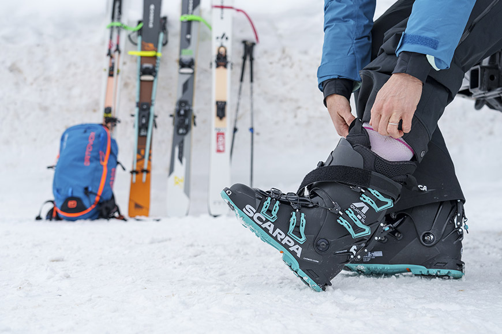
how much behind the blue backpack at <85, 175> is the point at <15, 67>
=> 125.1 cm
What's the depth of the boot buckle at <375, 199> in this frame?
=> 109.3 cm
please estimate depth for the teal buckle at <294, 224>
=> 108.9 cm
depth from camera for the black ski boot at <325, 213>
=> 109.9 cm
